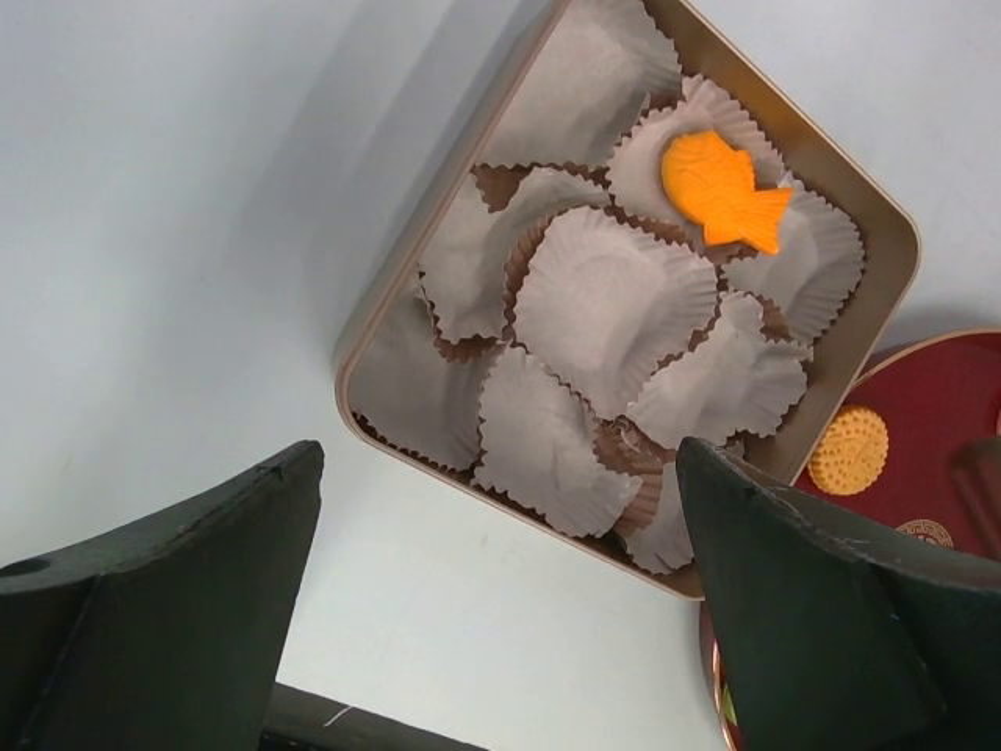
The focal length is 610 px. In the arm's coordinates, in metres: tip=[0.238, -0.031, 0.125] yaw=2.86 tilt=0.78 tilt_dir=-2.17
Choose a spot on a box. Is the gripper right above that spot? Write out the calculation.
Box: at (818, 163)
Spot straight below the gripper: (429, 389)
Gap right in the image: about 0.157 m
Gap up in the image: about 0.089 m
Image right, in the arm's axes = (cos(yaw), sin(yaw)) = (cos(2.86), sin(2.86)) = (-0.961, 0.278)
Image up, in the arm's axes = (-sin(yaw), cos(yaw)) = (-0.278, -0.961)
Move = gap right * image right + gap up * image up = 0.157 * (-0.961, 0.278) + 0.089 * (-0.278, -0.961) = (-0.176, -0.042) m
Target = tip + move = (0.238, -0.031) + (-0.176, -0.042) = (0.062, -0.073) m
Distance to move = sqrt((-0.176)^2 + (-0.042)^2) = 0.181 m
Lined up (within 0.02 m)? 0.181 >= 0.02, so no
